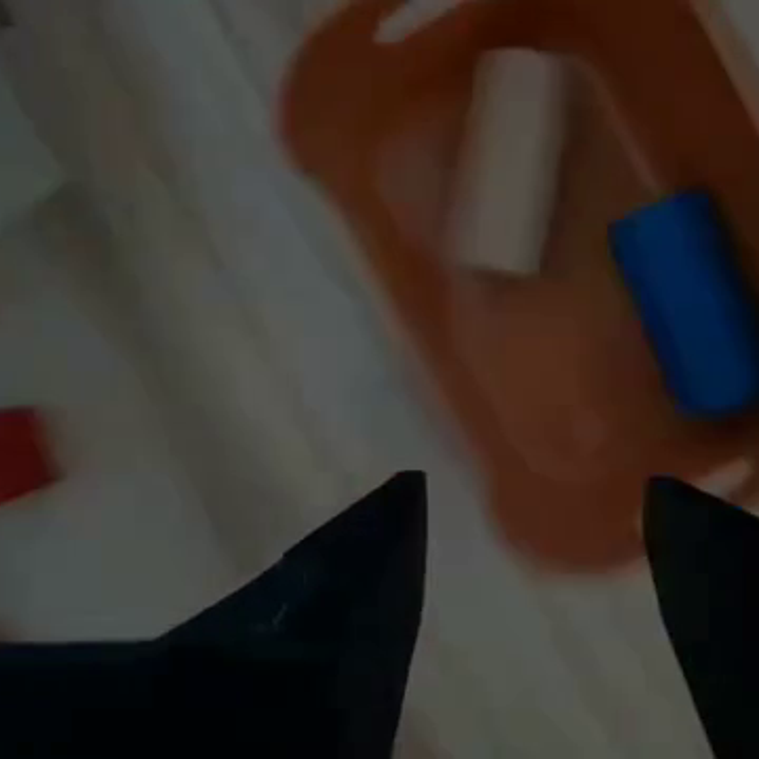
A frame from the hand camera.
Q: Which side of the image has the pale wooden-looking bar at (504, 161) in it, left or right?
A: Right
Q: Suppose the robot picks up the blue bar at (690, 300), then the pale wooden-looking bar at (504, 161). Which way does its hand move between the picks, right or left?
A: Left
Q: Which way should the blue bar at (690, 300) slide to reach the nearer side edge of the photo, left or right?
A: Right
